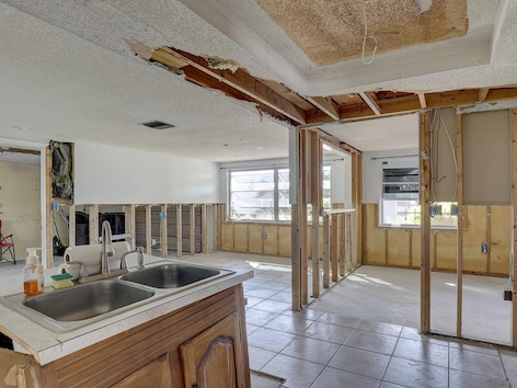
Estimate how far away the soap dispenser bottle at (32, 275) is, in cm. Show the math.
Edge pixels: (32, 247), (34, 295)
True size ≈ 24.7 cm
Apparent size = sqrt((34 - 32)^2 + (295 - 247)^2) = 48 px
Focal length ≈ 310 px
Depth = focal length * true size / apparent size = 310 * 24.7 / 48 = 159.5 cm
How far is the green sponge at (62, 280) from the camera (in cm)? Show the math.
Edge pixels: (51, 282), (72, 279)
True size ≈ 12.0 cm
Apparent size = sqrt((72 - 51)^2 + (282 - 279)^2) = 21 px
Depth = focal length * true size / apparent size = 310 * 12.0 / 21 = 177.1 cm
